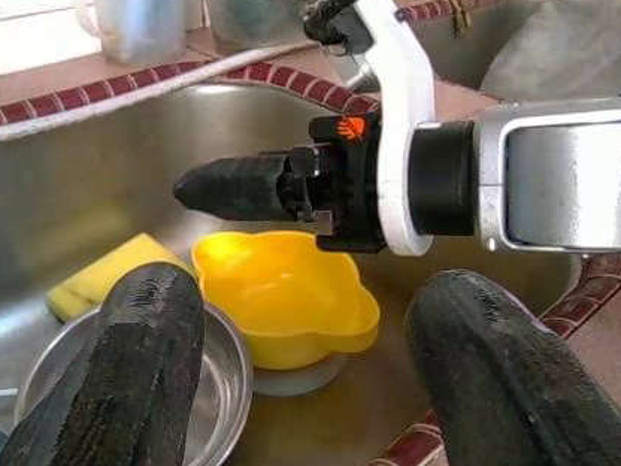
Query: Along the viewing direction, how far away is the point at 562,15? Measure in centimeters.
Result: 67.4
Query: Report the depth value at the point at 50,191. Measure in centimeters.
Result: 39.3
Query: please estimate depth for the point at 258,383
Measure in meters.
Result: 0.378
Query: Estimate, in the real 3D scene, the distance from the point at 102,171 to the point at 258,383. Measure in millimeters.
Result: 184
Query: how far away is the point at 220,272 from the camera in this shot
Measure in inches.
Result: 16.1
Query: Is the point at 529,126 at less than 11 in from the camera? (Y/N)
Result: Y.
